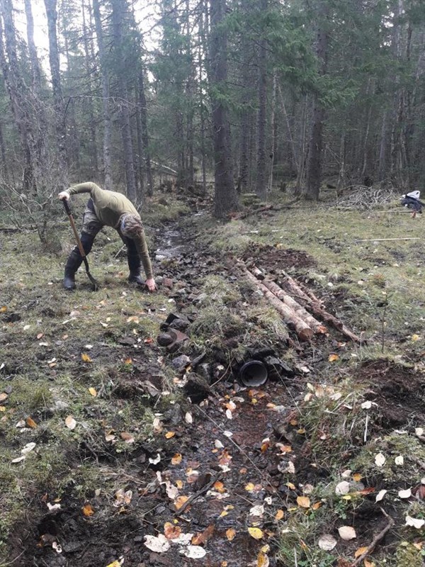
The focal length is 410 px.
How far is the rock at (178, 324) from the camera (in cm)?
510.9
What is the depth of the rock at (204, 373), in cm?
441.8
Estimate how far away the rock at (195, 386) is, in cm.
411.3
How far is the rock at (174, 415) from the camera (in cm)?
379.9
